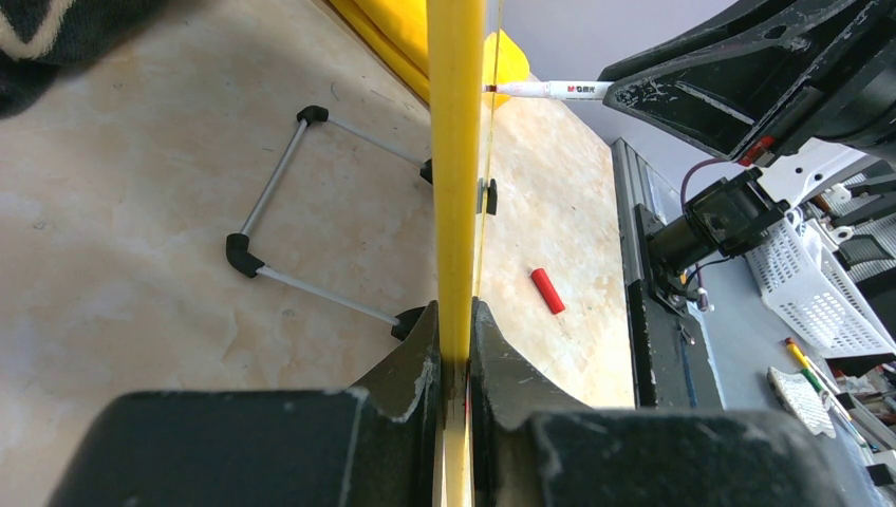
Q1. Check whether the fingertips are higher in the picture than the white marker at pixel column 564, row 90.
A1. No.

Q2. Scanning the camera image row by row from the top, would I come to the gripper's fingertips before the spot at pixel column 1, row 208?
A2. No.

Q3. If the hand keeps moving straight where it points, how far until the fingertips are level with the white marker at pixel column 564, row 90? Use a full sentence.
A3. Looking down the gripper's axis, the fingertips are behind the white marker at pixel column 564, row 90 by 14.5 centimeters.

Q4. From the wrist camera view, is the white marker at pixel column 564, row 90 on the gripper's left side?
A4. No

